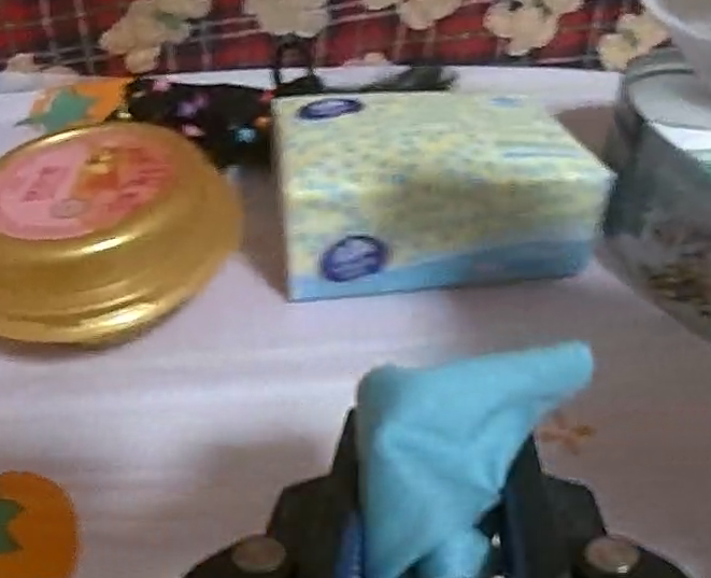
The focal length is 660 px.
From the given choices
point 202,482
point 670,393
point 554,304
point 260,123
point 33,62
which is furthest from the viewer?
point 33,62

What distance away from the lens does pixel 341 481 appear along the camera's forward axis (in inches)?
3.76

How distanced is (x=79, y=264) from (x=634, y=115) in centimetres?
23.8

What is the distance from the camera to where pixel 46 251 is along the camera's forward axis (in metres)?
0.198

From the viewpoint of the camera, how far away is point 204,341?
24.2 centimetres

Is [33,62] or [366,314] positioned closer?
[366,314]

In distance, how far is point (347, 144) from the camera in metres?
0.254

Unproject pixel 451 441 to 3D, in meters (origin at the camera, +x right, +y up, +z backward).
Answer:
(0.014, -0.023, -0.096)

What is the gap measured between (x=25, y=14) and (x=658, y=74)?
41.9 centimetres

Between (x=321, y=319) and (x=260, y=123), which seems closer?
(x=321, y=319)

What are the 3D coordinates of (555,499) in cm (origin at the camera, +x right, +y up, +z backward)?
(2.8, -3.1, -8.8)

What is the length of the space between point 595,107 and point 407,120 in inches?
9.37

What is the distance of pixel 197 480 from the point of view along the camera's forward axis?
0.196 metres

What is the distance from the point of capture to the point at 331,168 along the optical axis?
0.239m

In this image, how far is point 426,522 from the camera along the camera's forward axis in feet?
0.293

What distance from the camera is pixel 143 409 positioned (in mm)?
216

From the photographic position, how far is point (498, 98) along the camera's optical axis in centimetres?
29.8

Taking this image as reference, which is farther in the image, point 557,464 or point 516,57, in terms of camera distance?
point 516,57

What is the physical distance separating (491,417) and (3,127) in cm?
40.1

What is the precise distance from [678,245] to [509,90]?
23.6 centimetres

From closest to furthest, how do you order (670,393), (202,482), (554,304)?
(202,482)
(670,393)
(554,304)

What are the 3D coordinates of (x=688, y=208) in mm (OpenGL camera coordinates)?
(136, 33, -243)

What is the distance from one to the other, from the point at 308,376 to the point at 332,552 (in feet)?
0.502
